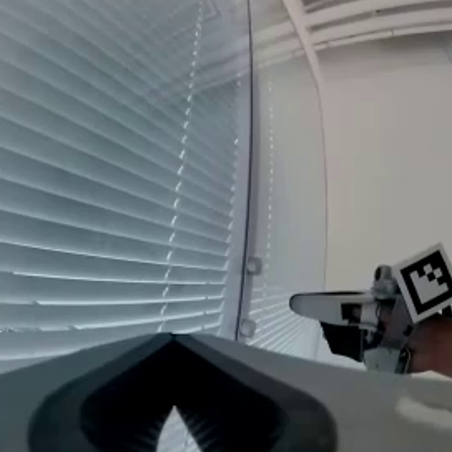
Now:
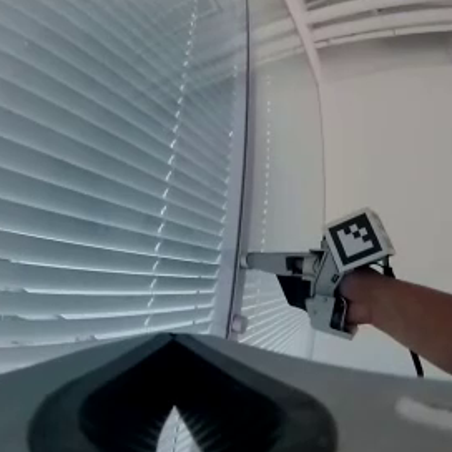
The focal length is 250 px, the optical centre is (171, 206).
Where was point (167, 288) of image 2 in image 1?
[175, 295]
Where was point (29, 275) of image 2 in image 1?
[33, 286]
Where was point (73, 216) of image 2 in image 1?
[77, 226]
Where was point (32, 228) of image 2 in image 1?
[35, 239]
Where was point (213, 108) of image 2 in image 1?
[215, 113]
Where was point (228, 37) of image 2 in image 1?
[227, 41]
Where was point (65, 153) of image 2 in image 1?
[67, 162]
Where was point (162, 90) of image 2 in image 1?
[161, 96]
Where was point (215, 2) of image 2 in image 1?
[214, 6]
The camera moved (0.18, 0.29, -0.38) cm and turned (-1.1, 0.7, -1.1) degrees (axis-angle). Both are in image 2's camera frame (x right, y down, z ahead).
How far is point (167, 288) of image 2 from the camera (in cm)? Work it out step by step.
Same point in image 1: (175, 295)
Lens distortion: small
Without the rotation = (175, 295) rotated by (1.1, -0.7, 1.1) degrees = (170, 290)
Parallax in x = 170 - 167 = 3 px, too small to triangulate
Depth by eye ~ 31.3 cm
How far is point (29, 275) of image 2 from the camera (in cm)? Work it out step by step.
Same point in image 1: (33, 286)
Lens distortion: too large to triangulate
Depth by eye ~ 18.3 cm
